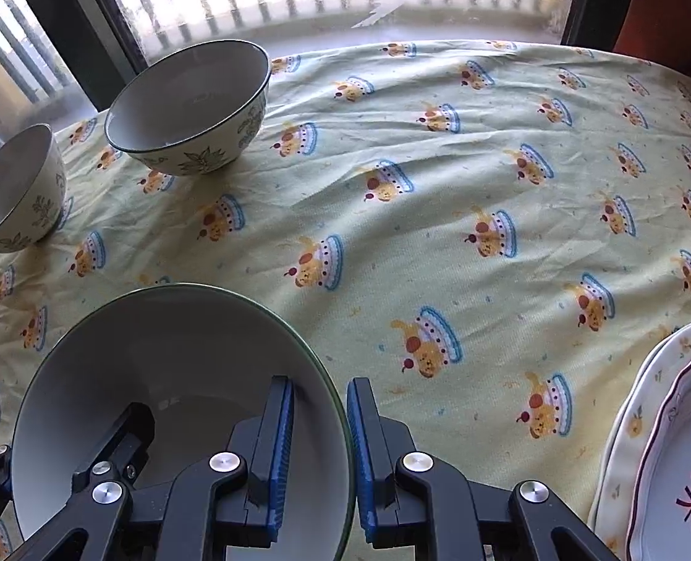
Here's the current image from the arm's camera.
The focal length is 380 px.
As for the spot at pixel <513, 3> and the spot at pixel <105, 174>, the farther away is the spot at pixel <513, 3>.
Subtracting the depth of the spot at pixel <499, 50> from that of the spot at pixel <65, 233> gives -5 centimetres.
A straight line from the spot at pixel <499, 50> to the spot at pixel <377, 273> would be 29 centimetres long.
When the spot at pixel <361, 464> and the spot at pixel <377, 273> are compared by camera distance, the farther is the spot at pixel <377, 273>.
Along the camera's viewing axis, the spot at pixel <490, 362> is 20 centimetres out.
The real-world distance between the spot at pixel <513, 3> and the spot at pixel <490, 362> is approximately 230 centimetres.
